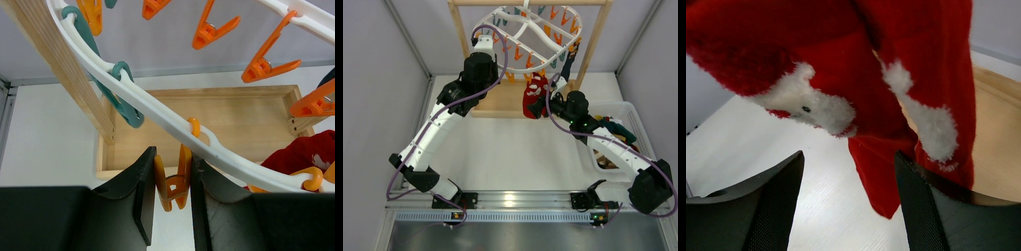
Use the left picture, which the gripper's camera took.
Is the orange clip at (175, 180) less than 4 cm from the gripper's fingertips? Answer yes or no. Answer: Yes.
